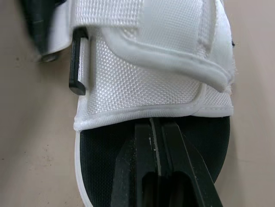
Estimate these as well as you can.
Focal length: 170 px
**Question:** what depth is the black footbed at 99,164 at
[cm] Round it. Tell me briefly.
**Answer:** Depth: 9 centimetres.

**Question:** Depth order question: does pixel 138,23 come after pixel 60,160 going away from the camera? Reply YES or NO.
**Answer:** NO.

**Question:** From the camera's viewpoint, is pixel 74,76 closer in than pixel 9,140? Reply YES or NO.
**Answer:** YES.

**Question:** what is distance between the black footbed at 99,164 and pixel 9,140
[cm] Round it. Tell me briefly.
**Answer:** Approximately 5 centimetres.

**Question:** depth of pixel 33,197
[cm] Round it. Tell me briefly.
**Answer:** Approximately 9 centimetres.

